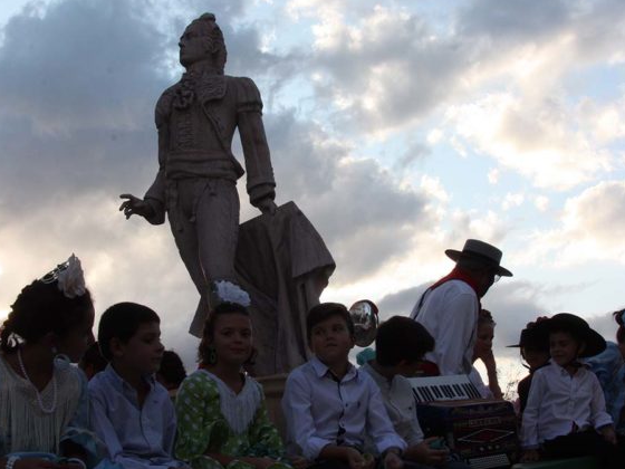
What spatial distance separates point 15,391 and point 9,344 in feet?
0.58

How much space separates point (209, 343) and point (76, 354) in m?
0.82

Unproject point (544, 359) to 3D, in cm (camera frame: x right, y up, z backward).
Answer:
(161, -86, -683)

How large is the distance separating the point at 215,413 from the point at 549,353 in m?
3.48

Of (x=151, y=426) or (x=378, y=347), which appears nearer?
(x=151, y=426)

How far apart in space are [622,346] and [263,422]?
3.64 meters

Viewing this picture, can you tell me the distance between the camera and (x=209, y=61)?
325 inches

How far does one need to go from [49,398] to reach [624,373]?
4687 millimetres

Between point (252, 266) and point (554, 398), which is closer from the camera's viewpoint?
point (554, 398)

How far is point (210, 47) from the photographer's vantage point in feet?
27.1

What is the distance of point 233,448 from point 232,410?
6.1 inches

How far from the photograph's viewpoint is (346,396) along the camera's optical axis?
4.31 m

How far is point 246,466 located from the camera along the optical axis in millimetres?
3627

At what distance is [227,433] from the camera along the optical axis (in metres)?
3.80

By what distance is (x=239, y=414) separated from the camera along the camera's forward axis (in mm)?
3890

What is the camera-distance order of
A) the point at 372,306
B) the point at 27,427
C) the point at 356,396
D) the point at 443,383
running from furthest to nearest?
the point at 372,306 → the point at 443,383 → the point at 356,396 → the point at 27,427

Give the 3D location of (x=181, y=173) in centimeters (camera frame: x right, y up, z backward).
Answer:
(-105, 49, -787)

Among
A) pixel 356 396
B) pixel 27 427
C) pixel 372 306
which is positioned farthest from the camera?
pixel 372 306

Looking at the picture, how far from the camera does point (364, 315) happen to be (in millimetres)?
7395

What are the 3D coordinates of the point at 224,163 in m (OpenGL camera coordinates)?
(-0.71, 0.57, -7.92)

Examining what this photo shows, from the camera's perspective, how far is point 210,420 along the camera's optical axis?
3.78 metres

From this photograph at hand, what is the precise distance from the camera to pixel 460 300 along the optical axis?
19.5 feet

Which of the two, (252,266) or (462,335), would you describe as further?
(252,266)
